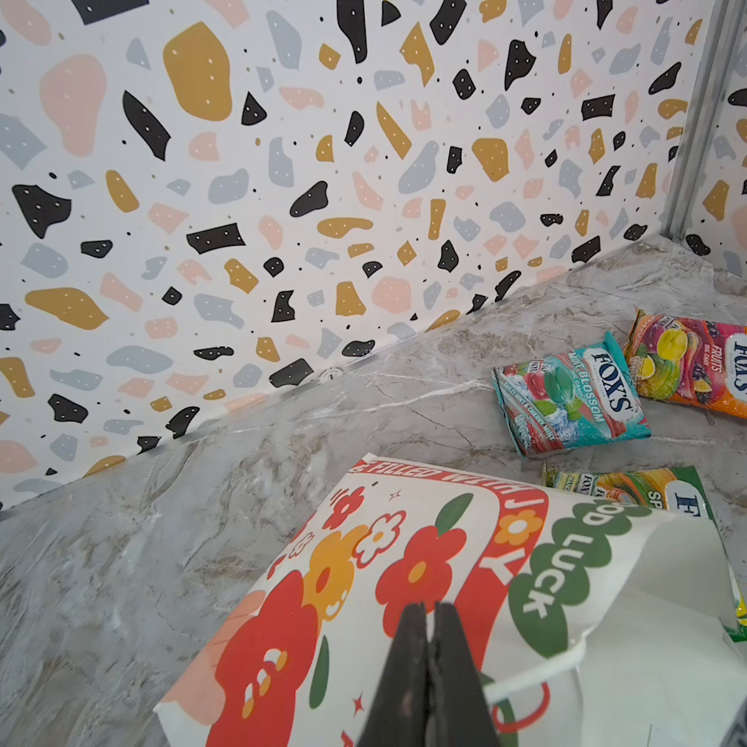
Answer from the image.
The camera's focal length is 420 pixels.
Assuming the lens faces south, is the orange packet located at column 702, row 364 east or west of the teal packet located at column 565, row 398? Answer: west
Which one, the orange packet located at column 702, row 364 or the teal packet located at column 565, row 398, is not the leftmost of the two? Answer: the orange packet
